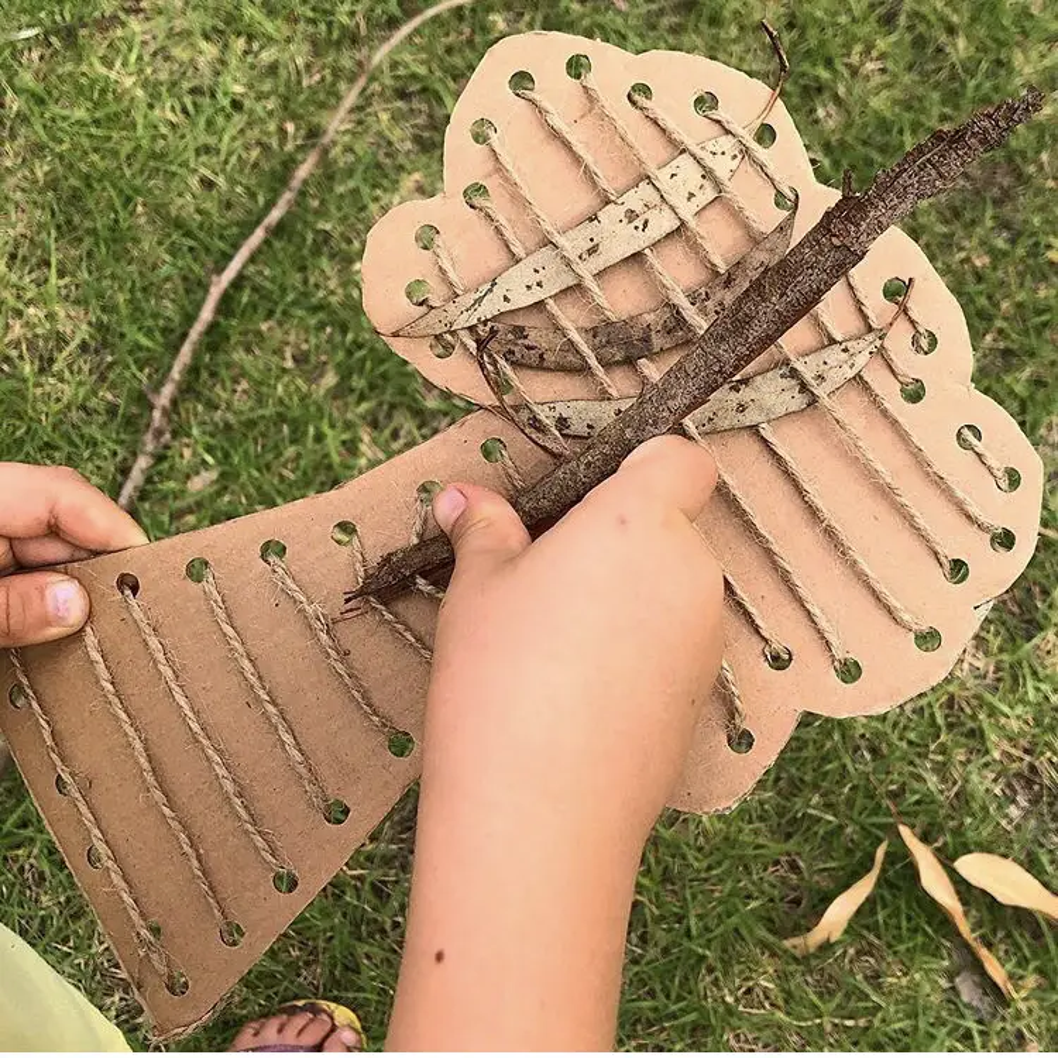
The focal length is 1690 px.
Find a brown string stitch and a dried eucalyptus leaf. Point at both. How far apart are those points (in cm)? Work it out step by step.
Brown string stitch: pixel (95, 831), depth ≈ 43.5 cm
Dried eucalyptus leaf: pixel (731, 395), depth ≈ 42.7 cm
Gap across the image ≈ 19.7 cm
Depth gap = 43.5 − 42.7 = 0.8 cm
Total distance = √(gap across the image² + depth gap²) = √(19.7² + 0.8²) = 19.7 cm
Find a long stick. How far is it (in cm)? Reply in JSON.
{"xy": [746, 325], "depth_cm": 38.9}
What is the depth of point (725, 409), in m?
0.427
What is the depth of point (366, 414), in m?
0.556
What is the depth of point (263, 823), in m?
0.433
